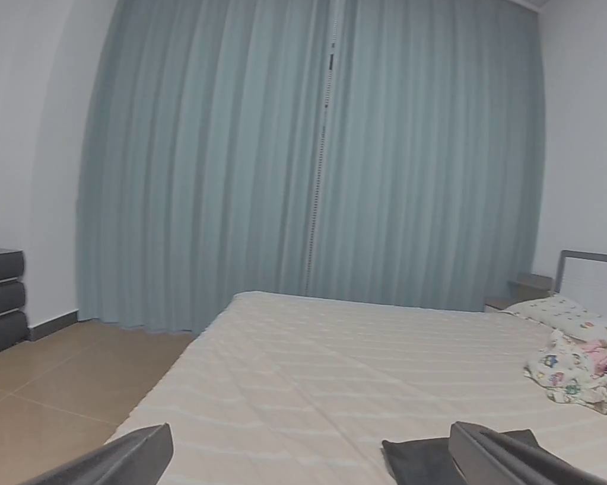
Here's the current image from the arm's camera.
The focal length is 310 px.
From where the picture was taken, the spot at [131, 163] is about 6ft away.
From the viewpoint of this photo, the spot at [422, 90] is 6ft away.
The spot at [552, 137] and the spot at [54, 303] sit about 12ft from each other.
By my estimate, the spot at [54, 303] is 6ft from the camera.
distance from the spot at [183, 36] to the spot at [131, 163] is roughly 3ft
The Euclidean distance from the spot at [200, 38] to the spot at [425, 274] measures 7ft.
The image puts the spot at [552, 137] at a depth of 6ft.
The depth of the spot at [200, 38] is 6ft.
